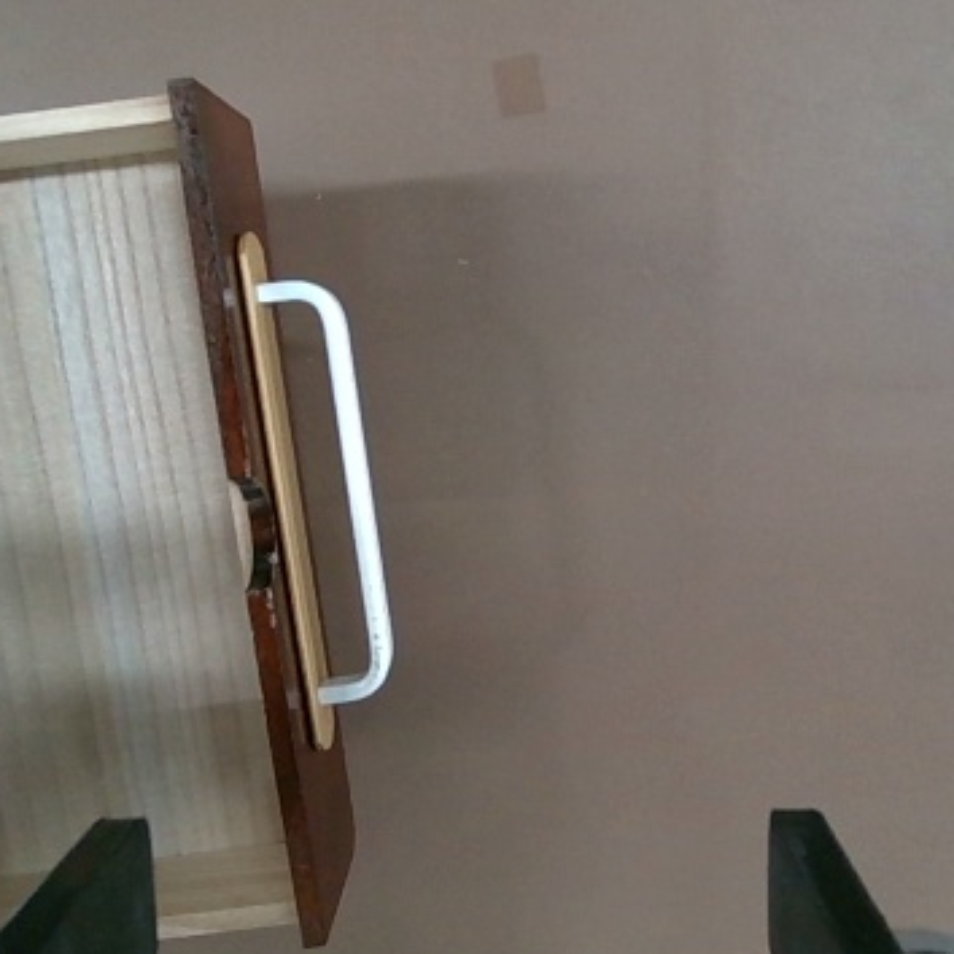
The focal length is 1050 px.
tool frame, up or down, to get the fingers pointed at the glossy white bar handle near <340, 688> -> Down
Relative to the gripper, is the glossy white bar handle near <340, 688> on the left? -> Yes
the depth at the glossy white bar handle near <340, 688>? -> 419 mm
